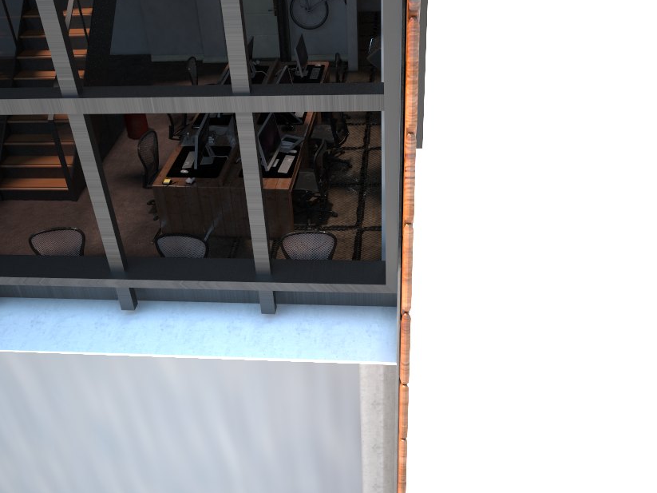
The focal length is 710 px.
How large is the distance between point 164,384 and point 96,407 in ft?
1.57

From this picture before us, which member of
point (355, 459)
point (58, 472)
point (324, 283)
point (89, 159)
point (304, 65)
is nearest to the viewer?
point (89, 159)

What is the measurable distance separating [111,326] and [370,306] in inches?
44.1

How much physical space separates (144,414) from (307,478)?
1031 millimetres

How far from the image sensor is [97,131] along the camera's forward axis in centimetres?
1070

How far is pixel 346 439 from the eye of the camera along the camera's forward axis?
398 centimetres

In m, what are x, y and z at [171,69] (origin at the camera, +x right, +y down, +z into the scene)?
(-3.13, -3.51, 13.92)

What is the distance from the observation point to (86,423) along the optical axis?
161 inches

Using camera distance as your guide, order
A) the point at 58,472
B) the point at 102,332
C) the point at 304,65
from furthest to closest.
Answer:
the point at 304,65, the point at 58,472, the point at 102,332

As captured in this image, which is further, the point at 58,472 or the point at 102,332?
the point at 58,472

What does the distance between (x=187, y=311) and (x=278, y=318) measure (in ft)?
1.35

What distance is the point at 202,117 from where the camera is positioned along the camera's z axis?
10.3m

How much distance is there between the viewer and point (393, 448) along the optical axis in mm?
3988

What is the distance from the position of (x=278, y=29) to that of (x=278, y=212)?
5.81 m

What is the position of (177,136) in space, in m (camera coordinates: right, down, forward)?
(-2.25, -1.64, 10.44)

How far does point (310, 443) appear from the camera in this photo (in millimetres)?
4027

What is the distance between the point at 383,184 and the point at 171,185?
6193 mm

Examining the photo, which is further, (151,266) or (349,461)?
(349,461)

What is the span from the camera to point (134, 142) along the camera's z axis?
11.4 m

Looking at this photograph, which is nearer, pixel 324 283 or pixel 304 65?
pixel 324 283

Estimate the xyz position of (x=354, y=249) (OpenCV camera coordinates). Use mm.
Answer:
(324, 39, 8767)

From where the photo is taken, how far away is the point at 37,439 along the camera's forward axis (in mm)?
4235

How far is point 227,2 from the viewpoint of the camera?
88.4 inches
